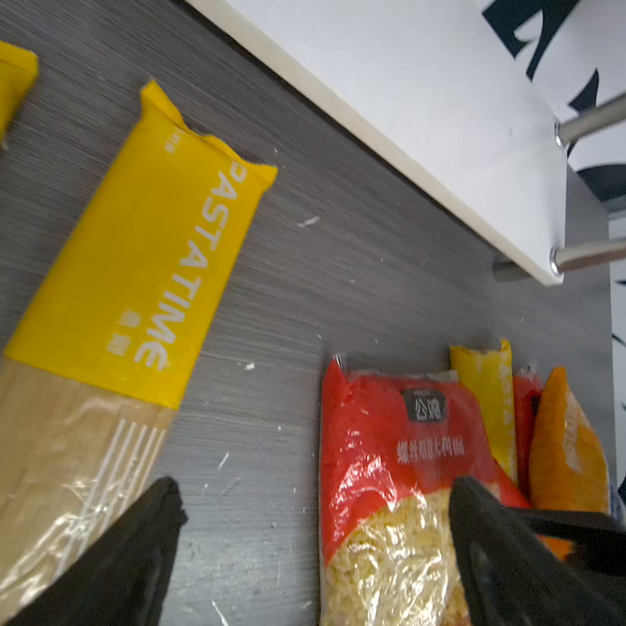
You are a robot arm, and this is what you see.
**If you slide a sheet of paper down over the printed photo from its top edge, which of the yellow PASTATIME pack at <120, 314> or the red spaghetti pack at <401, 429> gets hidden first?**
The yellow PASTATIME pack.

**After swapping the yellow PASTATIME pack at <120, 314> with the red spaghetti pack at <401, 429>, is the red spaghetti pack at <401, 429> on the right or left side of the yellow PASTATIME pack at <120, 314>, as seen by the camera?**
Left.

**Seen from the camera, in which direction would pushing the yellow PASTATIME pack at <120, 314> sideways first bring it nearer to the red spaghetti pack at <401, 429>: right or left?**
Right.

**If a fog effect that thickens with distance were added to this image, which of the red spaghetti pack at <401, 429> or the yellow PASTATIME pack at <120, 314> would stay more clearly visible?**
The yellow PASTATIME pack.

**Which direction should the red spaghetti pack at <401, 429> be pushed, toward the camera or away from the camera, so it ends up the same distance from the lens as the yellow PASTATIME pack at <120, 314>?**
Toward the camera.

